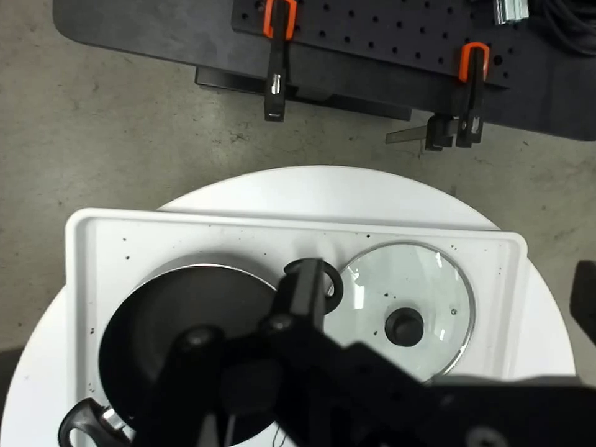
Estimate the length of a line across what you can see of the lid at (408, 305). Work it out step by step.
Real span ≈ 23.3 cm
Edges: (340, 275), (470, 333)
Span in the image = √((470 − 340)² + (333 − 275)²) = 142 px
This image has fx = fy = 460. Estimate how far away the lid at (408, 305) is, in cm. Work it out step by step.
Distance from the camera = focal length × real span ÷ span in the image = 460 × 23.3 ÷ 142 = 75.5 cm
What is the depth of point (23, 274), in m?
1.38
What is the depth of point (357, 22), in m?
0.47
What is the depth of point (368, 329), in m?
0.70
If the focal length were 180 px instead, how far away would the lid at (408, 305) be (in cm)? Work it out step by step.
Distance from the camera = focal length × real span ÷ span in the image = 180 × 23.3 ÷ 142 = 29.5 cm
